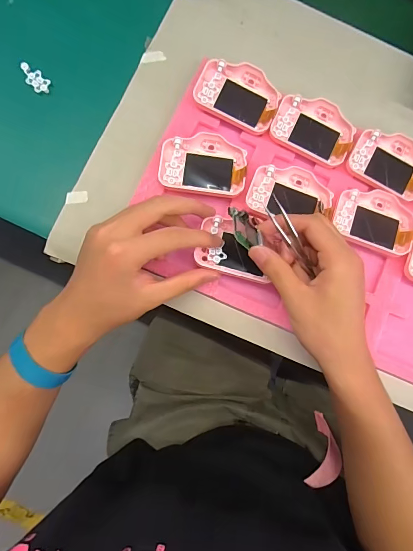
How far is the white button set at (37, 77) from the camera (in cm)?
36.3
